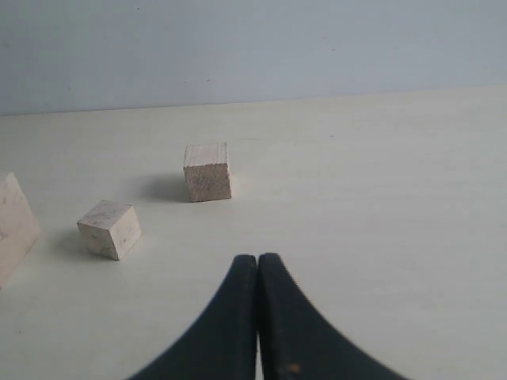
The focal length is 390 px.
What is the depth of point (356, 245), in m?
0.377
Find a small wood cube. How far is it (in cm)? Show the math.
Location: (109, 229)
Edge pixels: (88, 250), (133, 208)
Size in pixels = sqrt((133 - 88)^2 + (250 - 208)^2) = 62 px
True size ≈ 6.0 cm
Distance from the camera = focal length * true size / size in pixels = 390 * 6.0 / 62 = 37.7 cm
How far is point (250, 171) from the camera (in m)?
0.502
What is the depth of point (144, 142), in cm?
59.4
